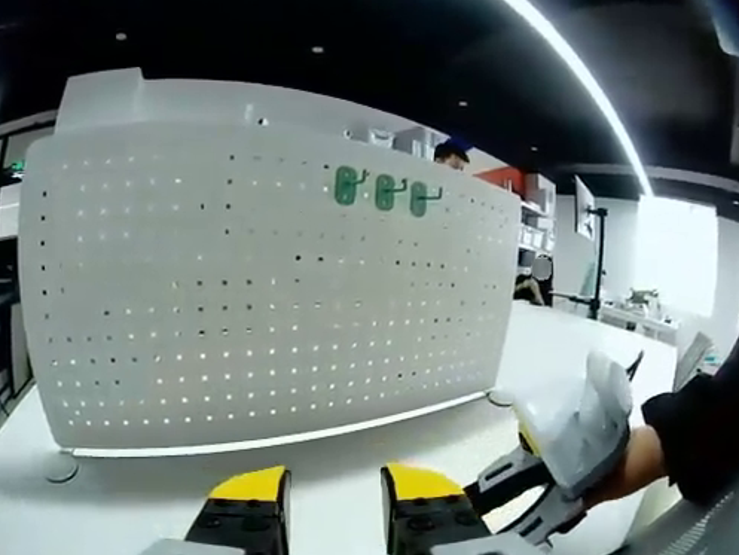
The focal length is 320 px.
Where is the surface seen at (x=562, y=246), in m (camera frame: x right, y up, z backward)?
(3.246, 0.622, -4.555)

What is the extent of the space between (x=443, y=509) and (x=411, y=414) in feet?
1.380

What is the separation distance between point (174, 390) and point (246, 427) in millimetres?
98

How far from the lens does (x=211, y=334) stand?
29.2 centimetres

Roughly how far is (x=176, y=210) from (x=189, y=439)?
0.257 m

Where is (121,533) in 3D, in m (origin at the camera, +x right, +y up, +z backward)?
(-0.216, -0.220, -0.139)

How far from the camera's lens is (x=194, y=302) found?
279mm

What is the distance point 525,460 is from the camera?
19.6 centimetres

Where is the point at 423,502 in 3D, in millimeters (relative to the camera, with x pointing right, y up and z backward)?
(17, -60, -69)

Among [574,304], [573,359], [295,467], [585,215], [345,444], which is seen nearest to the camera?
[295,467]

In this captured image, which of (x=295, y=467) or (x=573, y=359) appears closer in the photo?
(x=295, y=467)

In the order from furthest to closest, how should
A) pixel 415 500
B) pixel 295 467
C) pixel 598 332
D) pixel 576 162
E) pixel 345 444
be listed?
pixel 576 162, pixel 598 332, pixel 345 444, pixel 295 467, pixel 415 500

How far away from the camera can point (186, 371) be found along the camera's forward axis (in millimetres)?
280

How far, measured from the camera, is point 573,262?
4.349 m

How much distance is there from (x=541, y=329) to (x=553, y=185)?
4.381 metres

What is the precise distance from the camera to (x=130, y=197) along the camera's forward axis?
233 millimetres

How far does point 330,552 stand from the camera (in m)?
0.189

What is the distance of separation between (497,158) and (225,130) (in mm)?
4572

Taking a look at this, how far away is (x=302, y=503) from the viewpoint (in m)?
0.247

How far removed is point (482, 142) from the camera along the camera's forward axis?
12.064 feet

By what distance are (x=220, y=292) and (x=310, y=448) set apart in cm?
22.0

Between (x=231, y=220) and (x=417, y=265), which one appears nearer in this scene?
(x=231, y=220)

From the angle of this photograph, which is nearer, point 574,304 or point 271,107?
point 574,304
